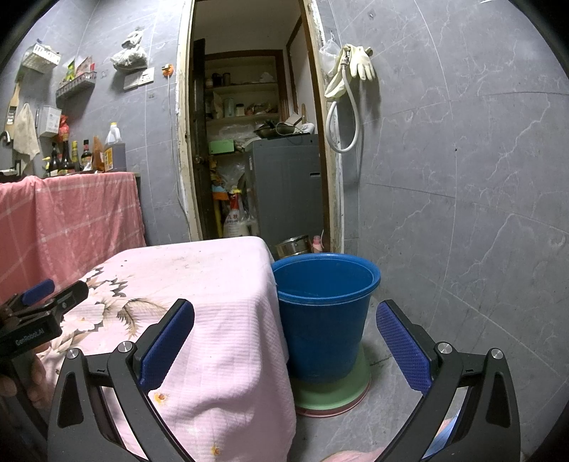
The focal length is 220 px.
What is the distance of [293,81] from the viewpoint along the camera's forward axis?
5.897 ft

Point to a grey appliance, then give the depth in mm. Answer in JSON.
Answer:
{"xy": [284, 188], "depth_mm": 1381}

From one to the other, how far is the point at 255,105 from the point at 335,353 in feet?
7.634

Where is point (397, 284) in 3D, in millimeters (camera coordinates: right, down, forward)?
(492, 204, 829)

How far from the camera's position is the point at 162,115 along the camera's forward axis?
2.583 ft

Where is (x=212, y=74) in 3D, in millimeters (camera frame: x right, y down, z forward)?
(-752, -1755, 1787)

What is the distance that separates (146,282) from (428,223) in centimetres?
80.0

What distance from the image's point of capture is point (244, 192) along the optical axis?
1894 millimetres

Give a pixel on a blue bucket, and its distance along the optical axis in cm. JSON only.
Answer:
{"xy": [323, 312], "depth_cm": 37.1}

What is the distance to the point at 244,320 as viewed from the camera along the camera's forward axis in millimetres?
259

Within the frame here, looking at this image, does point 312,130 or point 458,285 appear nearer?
point 458,285

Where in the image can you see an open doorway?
[248,141]

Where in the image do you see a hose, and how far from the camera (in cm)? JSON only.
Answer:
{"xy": [357, 121], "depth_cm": 86.1}

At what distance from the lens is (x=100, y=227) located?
496 millimetres

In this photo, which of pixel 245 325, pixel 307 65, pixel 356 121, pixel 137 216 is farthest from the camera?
pixel 307 65

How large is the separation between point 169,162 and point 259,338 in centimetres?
90.3

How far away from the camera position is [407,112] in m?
0.590

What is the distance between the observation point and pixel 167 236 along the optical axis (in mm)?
943

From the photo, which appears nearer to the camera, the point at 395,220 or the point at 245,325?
the point at 245,325

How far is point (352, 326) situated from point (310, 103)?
5.597 ft

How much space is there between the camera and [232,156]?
2.010 metres
